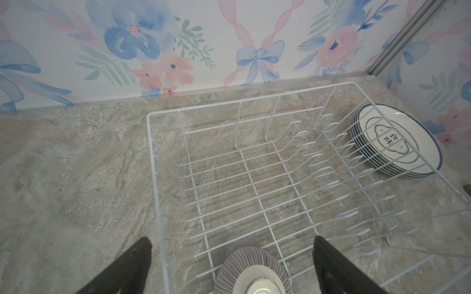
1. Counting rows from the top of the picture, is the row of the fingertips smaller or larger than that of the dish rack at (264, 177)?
Larger.
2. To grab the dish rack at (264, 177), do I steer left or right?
Right.
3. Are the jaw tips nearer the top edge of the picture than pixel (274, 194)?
No.
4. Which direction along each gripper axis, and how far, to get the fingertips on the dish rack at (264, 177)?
Right: 2.9 inches, down: 4.8 inches, forward: 9.3 inches.
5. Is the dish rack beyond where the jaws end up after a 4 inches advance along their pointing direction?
Yes.
